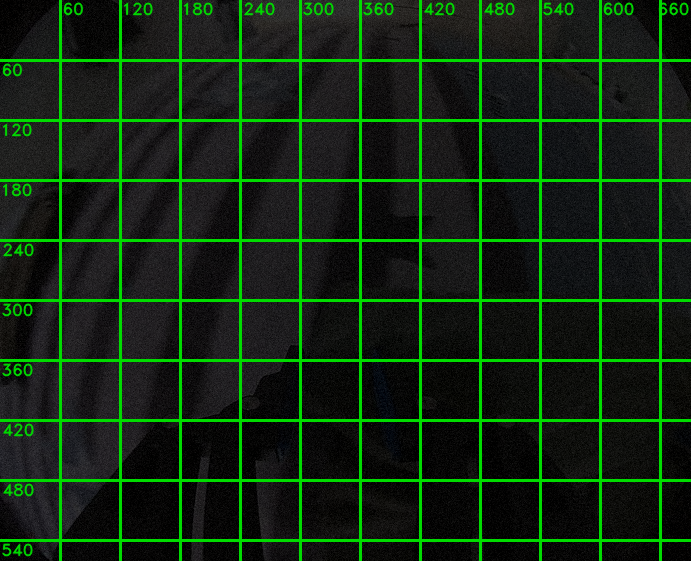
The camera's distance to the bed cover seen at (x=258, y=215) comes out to 0.144 m.
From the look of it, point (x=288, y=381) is 0.086 m from the camera.
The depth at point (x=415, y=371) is 0.127 m.
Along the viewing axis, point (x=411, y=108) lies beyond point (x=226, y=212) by 0.051 m.
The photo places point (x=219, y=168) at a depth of 0.156 m.
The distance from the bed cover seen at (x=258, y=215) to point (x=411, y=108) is 0.173 m.
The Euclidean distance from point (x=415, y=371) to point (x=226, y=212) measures 0.140 m.
